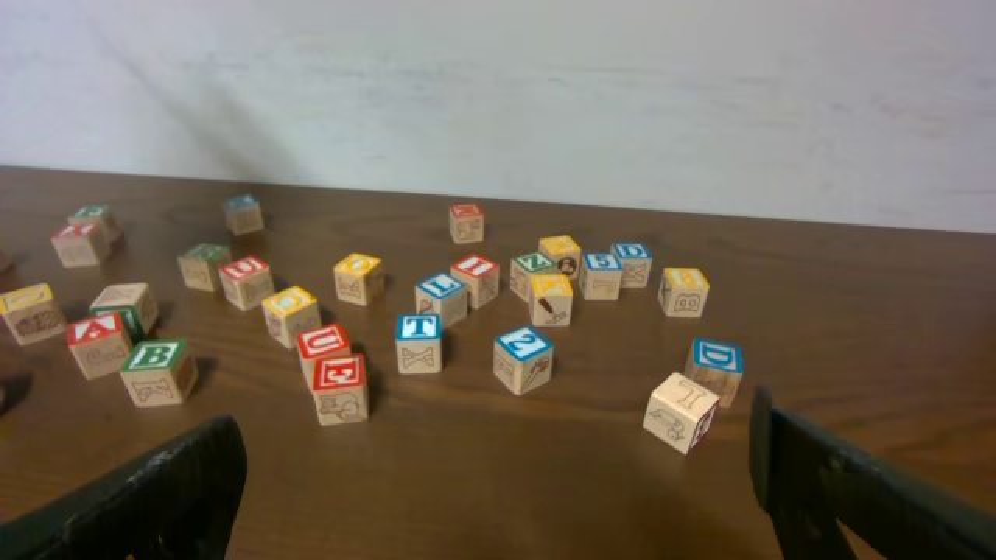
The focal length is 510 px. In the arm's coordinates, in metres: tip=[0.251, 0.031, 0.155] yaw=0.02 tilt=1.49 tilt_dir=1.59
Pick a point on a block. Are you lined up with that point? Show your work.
Block: at (523, 349)
Going straight down, the gripper lands: below the picture
Offset right in the picture ≈ 0.019 m
Offset up in the picture ≈ 0.203 m
Picture right, in the arm's axes = (cos(yaw), sin(yaw)) = (cos(0.02), sin(0.02)) = (1.000, 0.020)
Picture up, in the arm's axes = (-sin(yaw), cos(yaw)) = (-0.020, 1.000)
Move = offset right · picture right + offset up · picture up = 0.019 · (1.000, 0.020) + 0.203 · (-0.020, 1.000) = (0.015, 0.203) m
Target = tip + move = (0.251, 0.031) + (0.015, 0.203) = (0.266, 0.234) m
Length of the move = √(0.015² + 0.203²) = 0.204 m
Lined up (within 0.02 m)? 0.204 ≥ 0.02, so no
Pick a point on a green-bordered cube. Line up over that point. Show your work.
Green-bordered cube: at (161, 366)
Going straight down, the gripper lands: below the picture
Offset right in the picture ≈ -0.205 m
Offset up in the picture ≈ 0.177 m
Picture right, in the arm's axes = (cos(yaw), sin(yaw)) = (cos(0.02), sin(0.02)) = (1.000, 0.020)
Picture up, in the arm's axes = (-sin(yaw), cos(yaw)) = (-0.020, 1.000)
Move = offset right · picture right + offset up · picture up = -0.205 · (1.000, 0.020) + 0.177 · (-0.020, 1.000) = (-0.209, 0.173) m
Target = tip + move = (0.251, 0.031) + (-0.209, 0.173) = (0.042, 0.204) m
Length of the move = √((-0.209)² + 0.173²) = 0.271 m
Lined up before the move (within 0.02 m)? 0.271 ≥ 0.02, so no
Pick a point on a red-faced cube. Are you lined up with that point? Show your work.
Red-faced cube: at (475, 271)
Going straight down, the gripper lands: below the picture
Offset right in the picture ≈ -0.016 m
Offset up in the picture ≈ 0.299 m
Picture right, in the arm's axes = (cos(yaw), sin(yaw)) = (cos(0.02), sin(0.02)) = (1.000, 0.020)
Picture up, in the arm's axes = (-sin(yaw), cos(yaw)) = (-0.020, 1.000)
Move = offset right · picture right + offset up · picture up = -0.016 · (1.000, 0.020) + 0.299 · (-0.020, 1.000) = (-0.022, 0.299) m
Target = tip + move = (0.251, 0.031) + (-0.022, 0.299) = (0.229, 0.330) m
Length of the move = √((-0.022)² + 0.299²) = 0.300 m
Lined up (within 0.02 m)? 0.300 ≥ 0.02, so no
